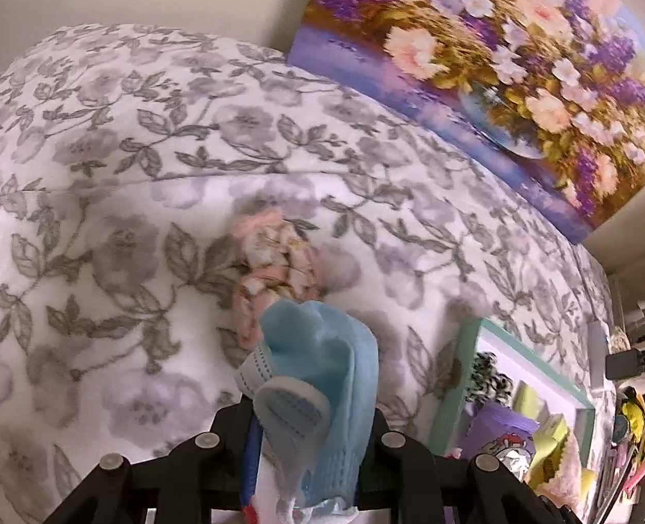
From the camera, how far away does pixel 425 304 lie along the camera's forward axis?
0.919 feet

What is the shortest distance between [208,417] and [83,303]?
127 mm

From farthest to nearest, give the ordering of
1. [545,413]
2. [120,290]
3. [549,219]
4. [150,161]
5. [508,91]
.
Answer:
[549,219] > [508,91] > [545,413] > [150,161] > [120,290]

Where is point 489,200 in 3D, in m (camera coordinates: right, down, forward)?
(0.234, -0.092, 0.394)

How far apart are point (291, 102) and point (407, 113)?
17.3cm

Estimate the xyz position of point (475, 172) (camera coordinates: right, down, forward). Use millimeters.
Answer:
(227, -137, 414)

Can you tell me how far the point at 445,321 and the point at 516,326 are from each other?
0.119m

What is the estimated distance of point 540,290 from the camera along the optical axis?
14.20 inches

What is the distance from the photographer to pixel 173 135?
273 millimetres

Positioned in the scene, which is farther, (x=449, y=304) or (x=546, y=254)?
(x=546, y=254)

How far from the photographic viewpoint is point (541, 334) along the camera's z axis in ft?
1.084

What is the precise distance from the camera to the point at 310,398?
2.99 inches

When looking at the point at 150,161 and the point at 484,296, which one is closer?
the point at 150,161

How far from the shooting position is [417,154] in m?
0.378

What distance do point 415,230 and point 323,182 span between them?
107mm

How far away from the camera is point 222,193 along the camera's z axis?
9.97 inches

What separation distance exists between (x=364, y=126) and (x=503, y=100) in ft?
0.692

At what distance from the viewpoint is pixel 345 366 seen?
0.081 meters

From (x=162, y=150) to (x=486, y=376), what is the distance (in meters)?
0.362

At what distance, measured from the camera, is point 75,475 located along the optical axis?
0.418 feet

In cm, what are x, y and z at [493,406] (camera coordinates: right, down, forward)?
(9.8, 7.7, 14.4)

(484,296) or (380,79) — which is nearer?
(484,296)

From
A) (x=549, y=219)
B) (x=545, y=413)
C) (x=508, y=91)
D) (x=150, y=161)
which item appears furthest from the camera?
(x=549, y=219)
